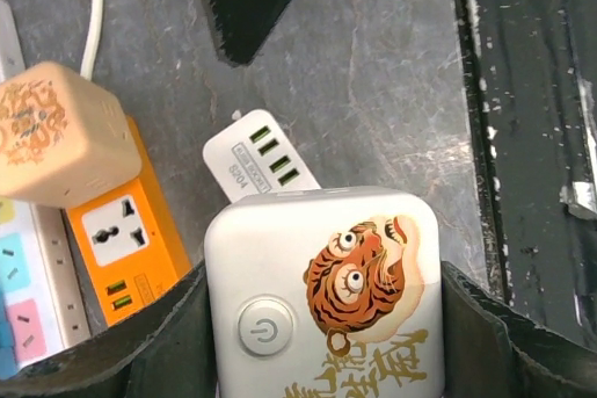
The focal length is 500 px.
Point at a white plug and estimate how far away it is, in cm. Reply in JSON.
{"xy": [255, 164], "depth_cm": 29.7}
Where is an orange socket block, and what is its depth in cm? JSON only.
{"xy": [125, 233], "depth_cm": 29.7}
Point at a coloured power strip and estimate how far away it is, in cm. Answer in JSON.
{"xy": [16, 254], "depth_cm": 30.1}
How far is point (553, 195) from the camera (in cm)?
31.2
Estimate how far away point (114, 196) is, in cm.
30.0
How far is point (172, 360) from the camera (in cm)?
8.7
